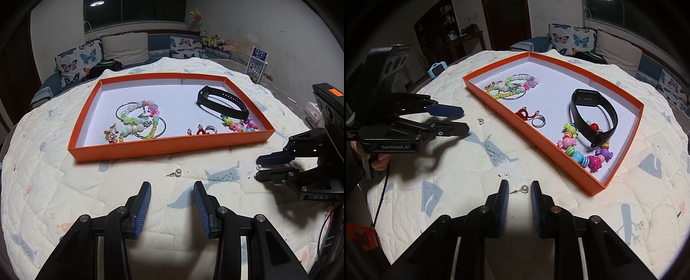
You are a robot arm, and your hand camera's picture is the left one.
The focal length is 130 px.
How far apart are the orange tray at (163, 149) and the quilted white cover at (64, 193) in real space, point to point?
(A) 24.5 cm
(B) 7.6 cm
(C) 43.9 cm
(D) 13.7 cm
D
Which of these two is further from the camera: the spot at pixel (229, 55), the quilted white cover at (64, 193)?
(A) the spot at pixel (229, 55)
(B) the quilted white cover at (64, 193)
A
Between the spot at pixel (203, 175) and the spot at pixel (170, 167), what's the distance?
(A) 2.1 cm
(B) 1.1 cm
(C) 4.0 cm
C
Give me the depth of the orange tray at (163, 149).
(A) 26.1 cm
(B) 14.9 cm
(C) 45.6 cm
B
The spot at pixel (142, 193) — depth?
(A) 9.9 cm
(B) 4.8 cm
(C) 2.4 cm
A
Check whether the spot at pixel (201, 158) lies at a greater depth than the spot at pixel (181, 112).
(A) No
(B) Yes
A
